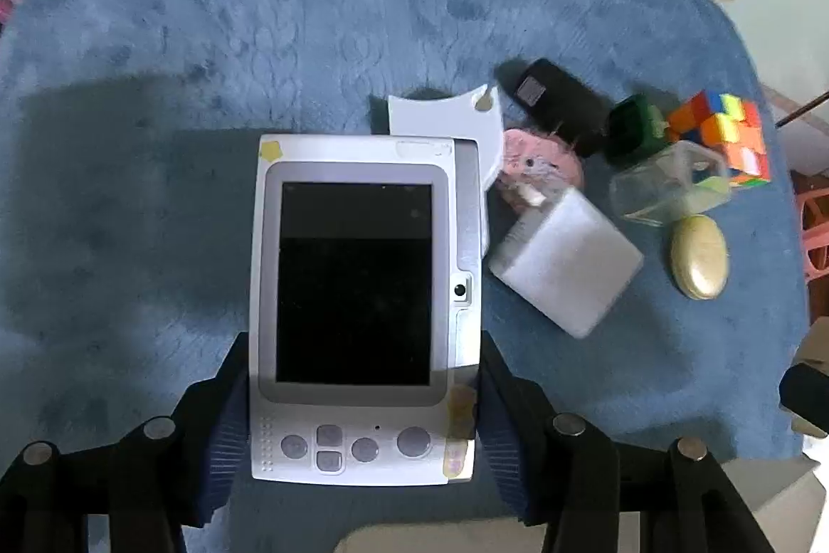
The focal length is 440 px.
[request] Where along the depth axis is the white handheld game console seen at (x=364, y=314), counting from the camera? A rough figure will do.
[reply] ~10 cm
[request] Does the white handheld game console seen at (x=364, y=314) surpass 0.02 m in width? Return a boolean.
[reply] true
